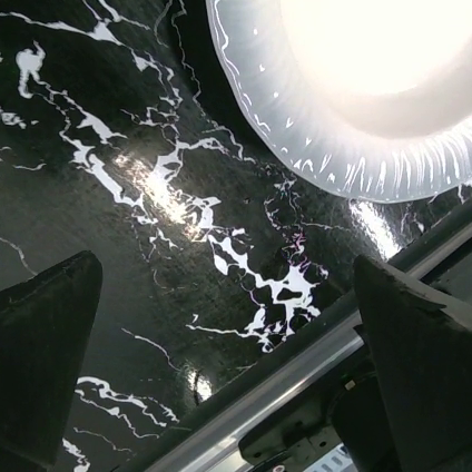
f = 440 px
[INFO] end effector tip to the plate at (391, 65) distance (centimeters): 14.7
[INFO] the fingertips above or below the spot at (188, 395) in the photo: above
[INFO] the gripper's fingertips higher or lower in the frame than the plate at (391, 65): lower
